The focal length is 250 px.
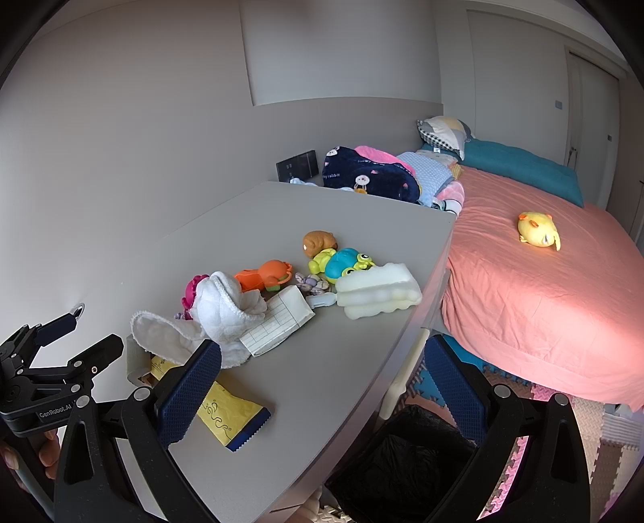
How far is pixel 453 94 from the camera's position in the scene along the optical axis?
75.01 inches

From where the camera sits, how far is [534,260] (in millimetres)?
662

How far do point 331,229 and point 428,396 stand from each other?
2.685ft

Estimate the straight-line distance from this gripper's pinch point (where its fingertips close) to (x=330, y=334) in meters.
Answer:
0.108

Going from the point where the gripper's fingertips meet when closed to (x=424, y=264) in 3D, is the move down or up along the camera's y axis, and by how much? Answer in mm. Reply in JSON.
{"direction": "up", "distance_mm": 44}

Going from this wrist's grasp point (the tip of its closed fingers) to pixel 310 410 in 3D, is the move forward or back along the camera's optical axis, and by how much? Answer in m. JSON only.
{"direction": "forward", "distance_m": 0.045}

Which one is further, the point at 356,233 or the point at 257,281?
the point at 356,233

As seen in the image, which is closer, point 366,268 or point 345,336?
point 345,336

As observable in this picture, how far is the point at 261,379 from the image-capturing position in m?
0.200

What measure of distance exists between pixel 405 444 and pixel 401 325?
712mm

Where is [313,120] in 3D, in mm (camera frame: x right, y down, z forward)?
(-27, -490, 702)

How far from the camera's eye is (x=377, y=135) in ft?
3.511

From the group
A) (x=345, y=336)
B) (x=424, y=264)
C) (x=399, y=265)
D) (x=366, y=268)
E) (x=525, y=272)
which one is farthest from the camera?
(x=525, y=272)

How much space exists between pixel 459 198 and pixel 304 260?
3.042ft

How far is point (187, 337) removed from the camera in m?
0.188

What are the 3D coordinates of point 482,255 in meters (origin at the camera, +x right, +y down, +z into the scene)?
(0.549, -0.052, 0.717)

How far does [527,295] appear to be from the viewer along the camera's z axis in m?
0.598

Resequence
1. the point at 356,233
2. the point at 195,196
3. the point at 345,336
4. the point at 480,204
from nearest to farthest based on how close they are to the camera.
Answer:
the point at 345,336
the point at 356,233
the point at 195,196
the point at 480,204

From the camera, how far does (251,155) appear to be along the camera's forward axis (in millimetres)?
575

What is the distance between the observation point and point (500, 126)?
71.40 inches

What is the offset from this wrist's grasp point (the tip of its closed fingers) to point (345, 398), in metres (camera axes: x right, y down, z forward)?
(0.018, 0.066, 0.052)

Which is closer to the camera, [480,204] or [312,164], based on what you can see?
[312,164]

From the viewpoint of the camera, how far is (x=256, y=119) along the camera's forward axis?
1.768 feet

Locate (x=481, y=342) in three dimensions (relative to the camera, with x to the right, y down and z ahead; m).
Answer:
(0.614, 0.275, 0.784)

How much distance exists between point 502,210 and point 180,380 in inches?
52.72

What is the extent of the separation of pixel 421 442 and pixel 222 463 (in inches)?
29.59

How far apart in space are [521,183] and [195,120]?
6.403 feet
